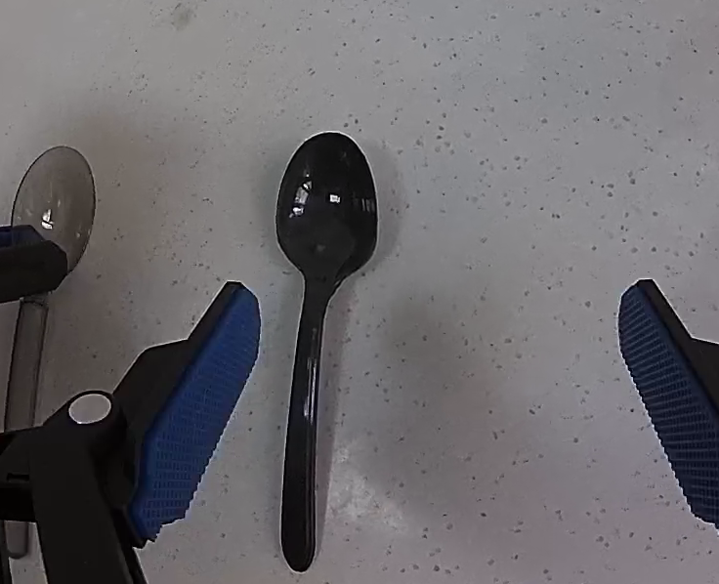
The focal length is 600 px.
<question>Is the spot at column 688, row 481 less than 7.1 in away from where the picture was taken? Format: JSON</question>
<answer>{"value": true}</answer>
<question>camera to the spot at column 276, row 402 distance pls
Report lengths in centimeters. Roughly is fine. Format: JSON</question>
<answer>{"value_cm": 18}</answer>
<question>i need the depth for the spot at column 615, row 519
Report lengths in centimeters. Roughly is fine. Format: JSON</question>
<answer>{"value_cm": 14}</answer>
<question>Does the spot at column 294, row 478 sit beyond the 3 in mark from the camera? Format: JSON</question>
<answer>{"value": true}</answer>
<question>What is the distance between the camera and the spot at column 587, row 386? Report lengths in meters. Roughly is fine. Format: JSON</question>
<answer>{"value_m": 0.15}</answer>
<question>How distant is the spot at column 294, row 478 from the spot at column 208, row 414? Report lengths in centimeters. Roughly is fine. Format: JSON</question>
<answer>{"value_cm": 7}</answer>
